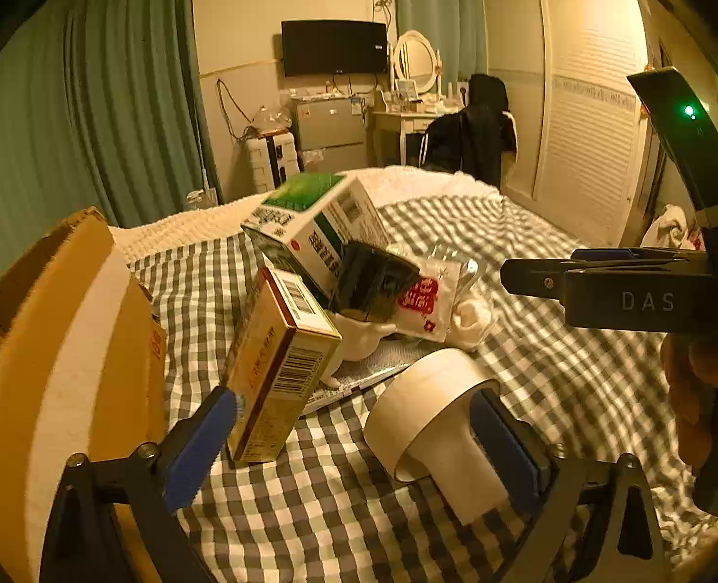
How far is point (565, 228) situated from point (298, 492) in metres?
2.369

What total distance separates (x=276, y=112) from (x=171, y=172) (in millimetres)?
829

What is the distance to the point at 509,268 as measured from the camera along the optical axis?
0.139 m

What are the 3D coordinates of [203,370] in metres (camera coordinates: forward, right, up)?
(0.218, -0.134, -0.066)

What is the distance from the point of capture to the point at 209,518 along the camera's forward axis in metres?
0.121

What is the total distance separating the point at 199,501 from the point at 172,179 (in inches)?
82.55

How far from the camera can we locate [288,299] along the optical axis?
14.5 centimetres

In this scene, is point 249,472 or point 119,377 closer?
point 119,377

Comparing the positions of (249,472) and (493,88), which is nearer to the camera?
(249,472)

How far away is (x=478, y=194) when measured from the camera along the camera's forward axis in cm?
44.1

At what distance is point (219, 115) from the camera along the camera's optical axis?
58.46 inches

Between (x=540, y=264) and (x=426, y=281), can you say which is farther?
(x=426, y=281)

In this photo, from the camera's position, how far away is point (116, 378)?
11.9cm

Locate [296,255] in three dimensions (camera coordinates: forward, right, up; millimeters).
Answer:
(192, -42, 25)

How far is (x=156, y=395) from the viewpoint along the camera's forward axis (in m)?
0.168

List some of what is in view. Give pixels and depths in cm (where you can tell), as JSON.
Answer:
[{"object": "green-and-white box", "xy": [316, 225], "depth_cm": 19.5}, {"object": "dark jar", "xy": [373, 282], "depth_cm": 17.8}, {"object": "checkered bedspread", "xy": [316, 504], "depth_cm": 13.4}, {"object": "red-printed packet", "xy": [425, 301], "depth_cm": 22.2}, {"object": "yellow-brown box", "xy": [278, 362], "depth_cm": 12.7}, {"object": "open cardboard box", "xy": [70, 362]}]

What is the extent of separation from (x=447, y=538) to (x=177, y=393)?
8.90 inches

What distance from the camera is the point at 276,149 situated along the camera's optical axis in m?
1.420
